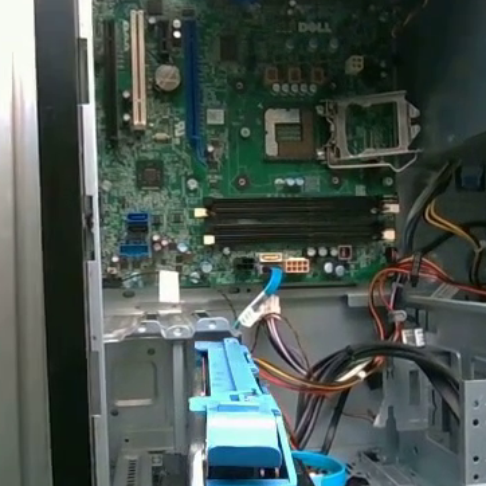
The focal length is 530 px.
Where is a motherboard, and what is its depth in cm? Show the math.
Position in the image: (255, 124)
Edges: (252, 2), (257, 278)
Apparent span = √((257 - 252)² + (278 - 2)²) = 276 px
Real span ≈ 21.7 cm
Distance from the camera = focal length × real span / apparent span = 530 × 21.7 / 276 = 41.7 cm
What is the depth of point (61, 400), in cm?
25.3
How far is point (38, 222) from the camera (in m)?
0.422
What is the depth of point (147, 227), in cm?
40.6
